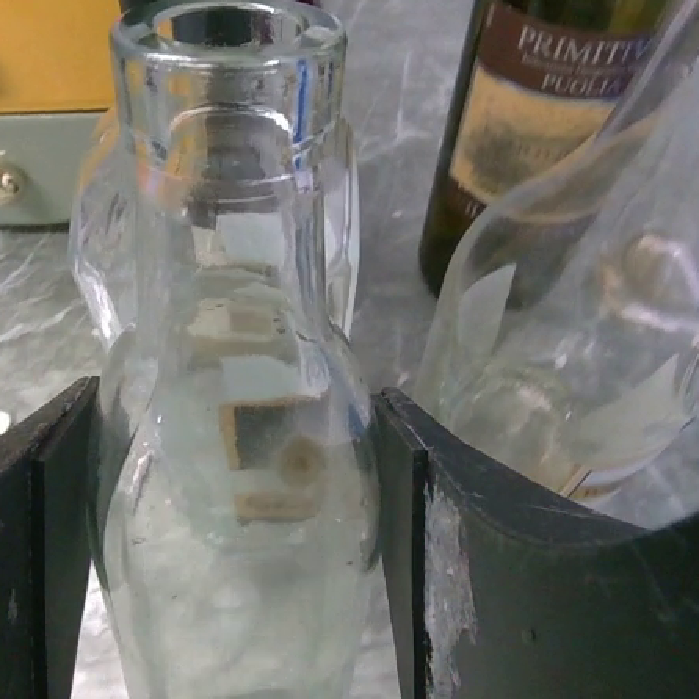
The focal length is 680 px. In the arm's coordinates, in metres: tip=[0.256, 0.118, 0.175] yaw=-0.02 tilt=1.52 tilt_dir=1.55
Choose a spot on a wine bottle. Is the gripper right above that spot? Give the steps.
Wine bottle: pixel (569, 0)
Going straight down, the gripper lands at: (272, 608)
Error right in the picture ≈ 0.106 m
Error up in the picture ≈ 0.149 m
Picture right, in the arm's axes = (cos(yaw), sin(yaw)) = (cos(-0.02), sin(-0.02)) = (1.000, -0.020)
Picture up, in the arm's axes = (-sin(yaw), cos(yaw)) = (0.020, 1.000)
Move = error right × picture right + error up × picture up = 0.106 × (1.000, -0.020) + 0.149 × (0.020, 1.000) = (0.109, 0.147) m
New position = tip + move = (0.256, 0.118) + (0.109, 0.147) = (0.365, 0.265) m
Length of the move = √(0.109² + 0.147²) = 0.183 m
Lined up (within 0.02 m)? 0.183 ≥ 0.02, so no
